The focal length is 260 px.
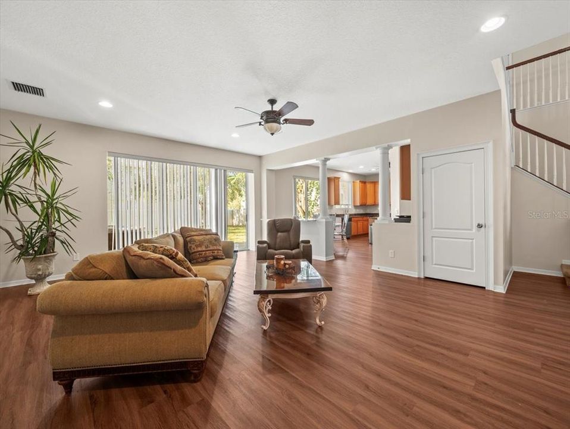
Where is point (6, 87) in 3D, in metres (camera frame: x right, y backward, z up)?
(-3.57, -3.28, 1.63)

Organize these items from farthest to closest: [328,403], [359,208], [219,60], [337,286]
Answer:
[359,208] > [337,286] > [219,60] > [328,403]

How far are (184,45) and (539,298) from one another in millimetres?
5102

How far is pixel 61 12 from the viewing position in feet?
6.75

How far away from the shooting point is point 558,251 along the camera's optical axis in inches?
175

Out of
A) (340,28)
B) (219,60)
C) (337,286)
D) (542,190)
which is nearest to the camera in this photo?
(340,28)

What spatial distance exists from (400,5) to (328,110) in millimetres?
2143

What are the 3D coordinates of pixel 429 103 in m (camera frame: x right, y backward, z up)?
(2.22, -3.93, 1.69)

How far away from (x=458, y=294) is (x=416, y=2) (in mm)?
3372

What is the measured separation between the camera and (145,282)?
1693mm

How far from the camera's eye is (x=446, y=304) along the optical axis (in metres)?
3.09

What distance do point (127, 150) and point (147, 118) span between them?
46.6 inches

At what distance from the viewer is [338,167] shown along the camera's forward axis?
378 inches

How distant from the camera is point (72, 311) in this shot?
1558 mm

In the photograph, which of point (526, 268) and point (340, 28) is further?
point (526, 268)

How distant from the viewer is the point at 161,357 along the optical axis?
1.69 meters

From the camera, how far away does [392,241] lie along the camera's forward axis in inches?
183

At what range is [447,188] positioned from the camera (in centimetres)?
402

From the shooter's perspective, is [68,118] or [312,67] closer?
[312,67]

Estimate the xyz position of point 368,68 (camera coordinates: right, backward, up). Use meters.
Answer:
(0.95, -2.92, 1.66)

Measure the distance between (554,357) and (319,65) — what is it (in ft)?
11.0

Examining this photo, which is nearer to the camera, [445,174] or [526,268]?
[445,174]

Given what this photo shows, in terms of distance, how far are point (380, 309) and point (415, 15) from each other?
2.87 m
